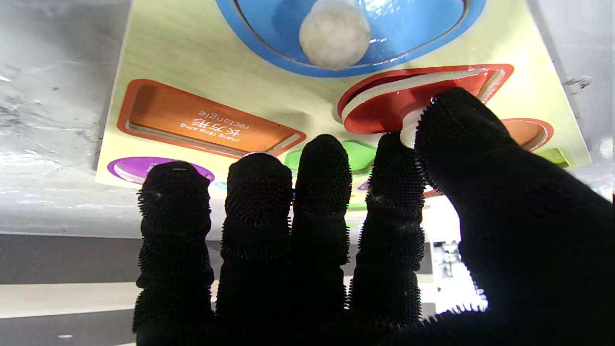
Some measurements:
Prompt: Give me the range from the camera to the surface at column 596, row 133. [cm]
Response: around 12.5cm

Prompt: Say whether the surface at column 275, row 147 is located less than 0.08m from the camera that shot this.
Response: nope

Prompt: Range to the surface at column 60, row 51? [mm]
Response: around 65mm

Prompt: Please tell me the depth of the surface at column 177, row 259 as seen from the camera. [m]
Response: around 0.098m

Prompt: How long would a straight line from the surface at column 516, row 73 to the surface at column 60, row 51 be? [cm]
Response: around 12.4cm

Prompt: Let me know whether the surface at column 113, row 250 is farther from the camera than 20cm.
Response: yep

